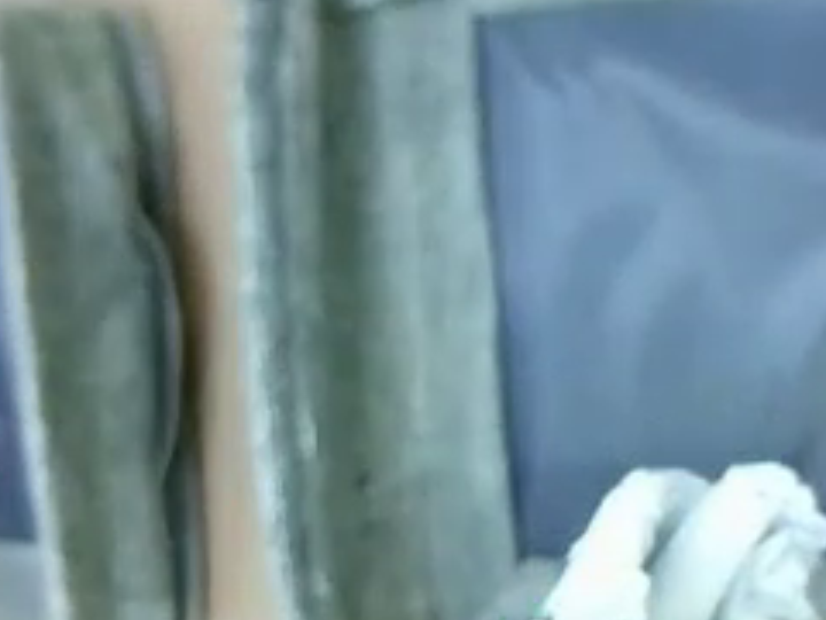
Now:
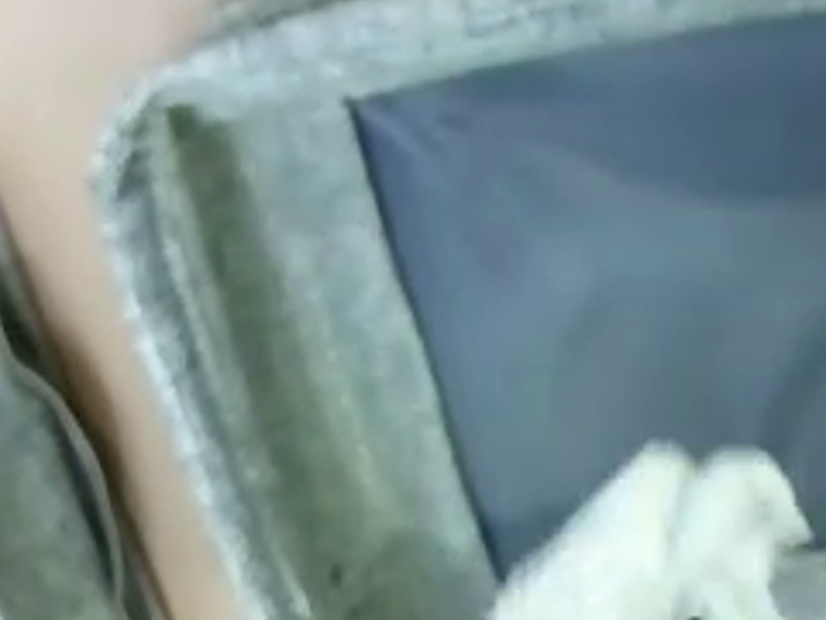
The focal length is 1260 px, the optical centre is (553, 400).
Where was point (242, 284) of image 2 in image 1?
[346, 155]
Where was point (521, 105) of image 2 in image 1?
[620, 40]
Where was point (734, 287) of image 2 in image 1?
[788, 244]
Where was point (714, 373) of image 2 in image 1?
[759, 334]
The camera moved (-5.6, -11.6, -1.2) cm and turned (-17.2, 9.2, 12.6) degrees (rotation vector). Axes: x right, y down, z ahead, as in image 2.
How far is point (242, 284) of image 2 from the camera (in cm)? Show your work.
Same point in image 1: (346, 155)
Lens distortion: small
Without the rotation = (346, 155) rotated by (17.2, -9.2, -12.6) degrees = (-8, -209)
Disparity in y = -209 - 284 = -493 px
Pixels from centre = -209 - 400 = -609 px
Depth = (focal length × move down - pixels from centre × move ahead) / disparity = (1260 × (-11.6) - (-609) × (-1.2)) / (-493) = (-14616 - 730.8) / (-493) = -15346.8 / (-493) = 31.1 cm
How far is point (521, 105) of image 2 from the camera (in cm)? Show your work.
Same point in image 1: (620, 40)
Lens distortion: too large to triangulate
Depth by eye ≈ 29.6 cm
